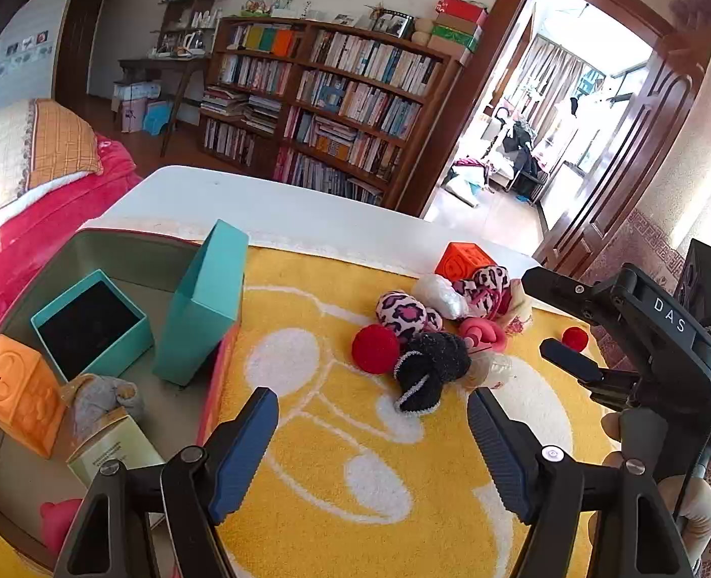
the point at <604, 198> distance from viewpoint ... 98.7cm
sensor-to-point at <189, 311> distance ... 14.7cm
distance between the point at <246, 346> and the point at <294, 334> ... 4.4cm
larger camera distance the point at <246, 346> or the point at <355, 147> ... the point at <355, 147>
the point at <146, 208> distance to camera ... 34.2cm
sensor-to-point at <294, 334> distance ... 26.3cm
